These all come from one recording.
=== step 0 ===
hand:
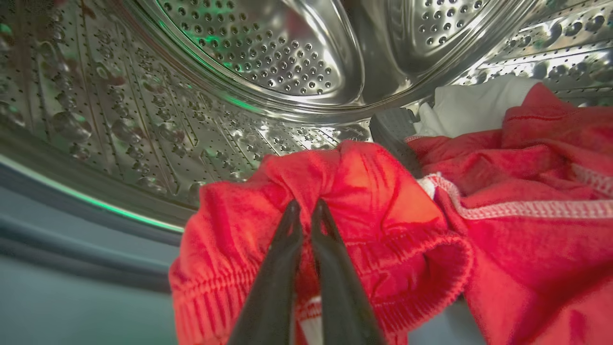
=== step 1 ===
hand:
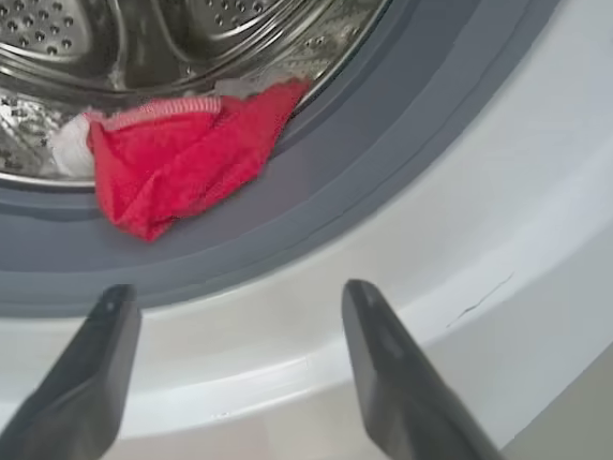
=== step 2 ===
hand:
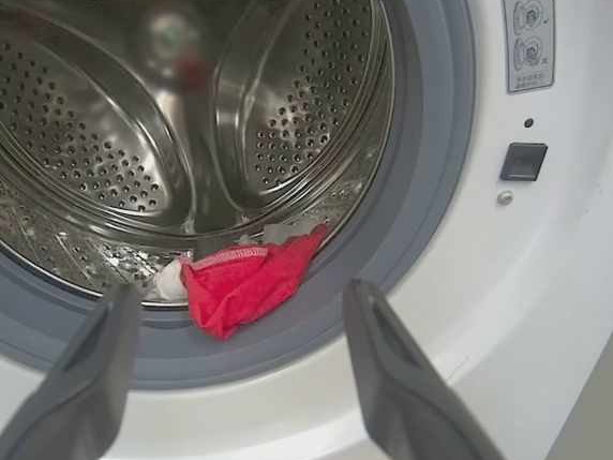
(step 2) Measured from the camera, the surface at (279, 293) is 360 millimetres away.
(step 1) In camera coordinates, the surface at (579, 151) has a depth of 212 millimetres.
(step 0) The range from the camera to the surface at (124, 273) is 113 millimetres.
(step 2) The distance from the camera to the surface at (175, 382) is 338 millimetres.
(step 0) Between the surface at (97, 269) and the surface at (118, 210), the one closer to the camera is the surface at (97, 269).
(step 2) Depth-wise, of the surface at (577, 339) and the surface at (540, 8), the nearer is the surface at (540, 8).
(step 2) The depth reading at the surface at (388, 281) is 328 millimetres.
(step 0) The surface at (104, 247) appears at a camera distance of 112 millimetres.
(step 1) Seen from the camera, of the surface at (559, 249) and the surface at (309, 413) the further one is the surface at (309, 413).
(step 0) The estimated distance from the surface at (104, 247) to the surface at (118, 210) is 22 millimetres.
